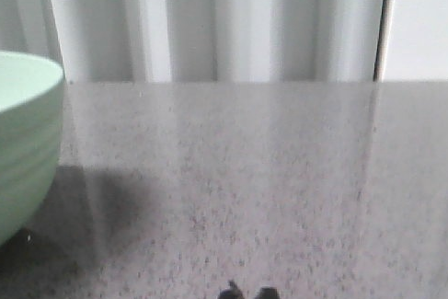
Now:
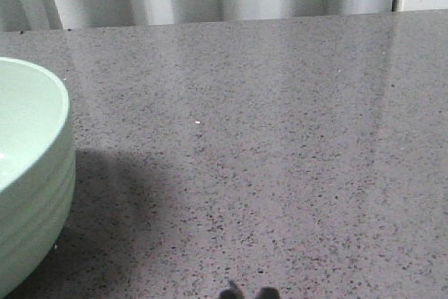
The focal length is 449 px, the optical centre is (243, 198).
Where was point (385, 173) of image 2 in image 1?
[369, 190]
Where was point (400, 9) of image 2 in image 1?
[381, 79]
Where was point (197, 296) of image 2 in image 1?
[173, 282]
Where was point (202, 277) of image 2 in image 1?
[180, 266]
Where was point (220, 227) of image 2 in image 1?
[202, 227]
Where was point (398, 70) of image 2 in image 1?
[380, 119]
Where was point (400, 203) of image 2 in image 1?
[384, 214]
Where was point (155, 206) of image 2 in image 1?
[137, 209]
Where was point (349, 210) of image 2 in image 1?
[333, 217]
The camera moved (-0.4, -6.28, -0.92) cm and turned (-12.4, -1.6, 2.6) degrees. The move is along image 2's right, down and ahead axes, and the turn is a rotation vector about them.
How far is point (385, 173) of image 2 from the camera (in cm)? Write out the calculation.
In image 1: (369, 190)
Lens distortion: small
Without the rotation = (369, 190) rotated by (12.4, 1.6, -2.6) degrees = (384, 84)
Disparity in y = 84 − 173 = -89 px
Pixels from centre = 84 − 198 = -114 px
Depth = (focal length × move down − pixels from centre × move ahead) / disparity = (449 × (-6.28) − (-114) × (-0.92)) / (-89) = (-2819.72 − 104.88) / (-89) = -2924.6 / (-89) = 32.9 cm
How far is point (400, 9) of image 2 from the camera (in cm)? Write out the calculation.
In image 1: (381, 79)
Lens distortion: small
Without the rotation = (381, 79) rotated by (12.4, 1.6, -2.6) degrees = (399, -42)
Disparity in y = -42 − 9 = -51 px
Pixels from centre = -42 − 198 = -240 px
Depth = (focal length × move down − pixels from centre × move ahead) / disparity = (449 × (-6.28) − (-240) × (-0.92)) / (-51) = (-2819.72 − 220.8) / (-51) = -3040.52 / (-51) = 59.6 cm
